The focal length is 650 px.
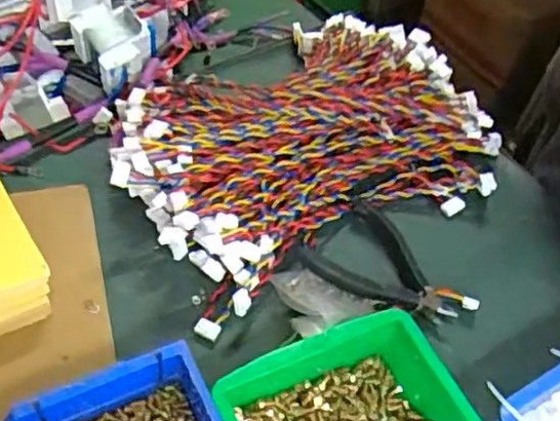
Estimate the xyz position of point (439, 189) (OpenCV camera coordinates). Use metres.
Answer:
(0.166, -0.019, 0.704)

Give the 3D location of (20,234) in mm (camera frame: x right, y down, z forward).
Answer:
(-226, 21, 546)

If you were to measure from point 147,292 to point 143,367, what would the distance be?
0.129 meters

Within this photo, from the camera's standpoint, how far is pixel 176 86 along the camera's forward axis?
729 mm

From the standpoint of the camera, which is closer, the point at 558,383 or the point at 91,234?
the point at 558,383

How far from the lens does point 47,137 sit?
2.242 ft

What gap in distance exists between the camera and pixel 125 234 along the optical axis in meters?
0.632

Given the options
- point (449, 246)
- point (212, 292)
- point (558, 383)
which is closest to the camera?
point (558, 383)

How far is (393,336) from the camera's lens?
1.729 ft

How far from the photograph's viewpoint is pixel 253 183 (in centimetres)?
62.2

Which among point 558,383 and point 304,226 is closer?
point 558,383

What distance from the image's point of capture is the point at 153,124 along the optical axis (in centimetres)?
63.1

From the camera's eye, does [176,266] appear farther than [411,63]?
No

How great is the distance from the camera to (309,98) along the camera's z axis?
68.5 centimetres

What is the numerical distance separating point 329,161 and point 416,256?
0.132 meters

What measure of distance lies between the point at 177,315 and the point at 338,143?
241mm

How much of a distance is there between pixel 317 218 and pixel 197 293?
0.143 m

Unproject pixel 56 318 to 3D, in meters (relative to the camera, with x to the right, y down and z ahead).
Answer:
(-0.203, 0.098, 0.567)

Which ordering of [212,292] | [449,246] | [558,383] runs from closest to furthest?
[558,383] → [212,292] → [449,246]

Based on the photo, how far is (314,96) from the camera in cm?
68.6

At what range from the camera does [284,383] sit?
528 mm

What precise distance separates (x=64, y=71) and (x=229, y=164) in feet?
0.885

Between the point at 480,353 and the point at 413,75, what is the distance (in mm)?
303
